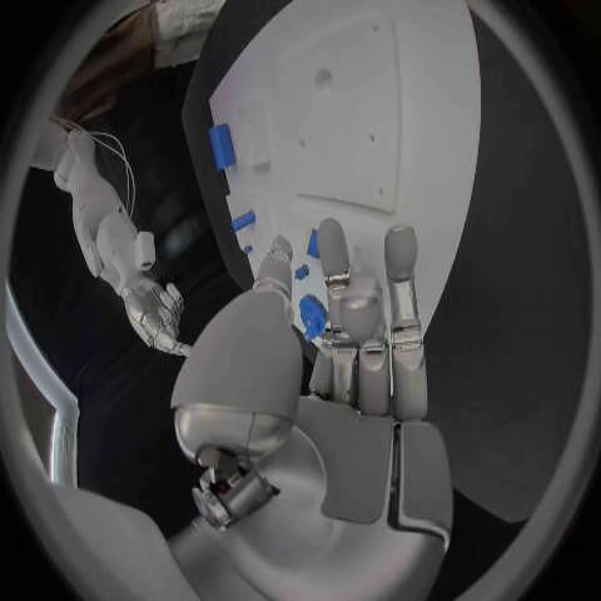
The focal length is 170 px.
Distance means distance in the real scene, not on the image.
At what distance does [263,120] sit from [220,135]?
10.6 centimetres

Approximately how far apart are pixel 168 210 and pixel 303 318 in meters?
0.835

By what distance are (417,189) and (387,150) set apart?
30 millimetres

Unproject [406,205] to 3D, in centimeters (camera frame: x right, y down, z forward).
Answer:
(7.4, -5.5, 10.5)

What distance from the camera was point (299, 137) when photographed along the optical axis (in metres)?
0.137

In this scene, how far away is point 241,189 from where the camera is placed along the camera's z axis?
0.898 ft

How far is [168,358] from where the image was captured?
91.0 cm

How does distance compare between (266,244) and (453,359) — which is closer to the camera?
(453,359)

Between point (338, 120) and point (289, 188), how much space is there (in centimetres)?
9.2

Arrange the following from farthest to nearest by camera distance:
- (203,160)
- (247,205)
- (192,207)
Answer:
(192,207)
(203,160)
(247,205)

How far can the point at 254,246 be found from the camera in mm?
323

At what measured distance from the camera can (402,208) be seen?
107 mm

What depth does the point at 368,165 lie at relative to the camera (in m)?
0.108

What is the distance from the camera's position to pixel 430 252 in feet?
0.346

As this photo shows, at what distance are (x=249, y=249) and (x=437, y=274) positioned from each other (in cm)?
30.0

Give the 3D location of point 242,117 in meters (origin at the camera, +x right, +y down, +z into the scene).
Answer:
(-0.077, -0.180, 0.156)

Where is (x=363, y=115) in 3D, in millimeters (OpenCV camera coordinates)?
(42, -104, 90)

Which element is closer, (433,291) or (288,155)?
(433,291)

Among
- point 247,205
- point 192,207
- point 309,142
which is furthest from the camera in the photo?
point 192,207

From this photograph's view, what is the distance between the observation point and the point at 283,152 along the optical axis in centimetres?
16.1

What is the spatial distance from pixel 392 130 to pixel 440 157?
0.034 m

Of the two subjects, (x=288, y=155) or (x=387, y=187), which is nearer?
(x=387, y=187)

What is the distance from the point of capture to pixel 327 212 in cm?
16.1
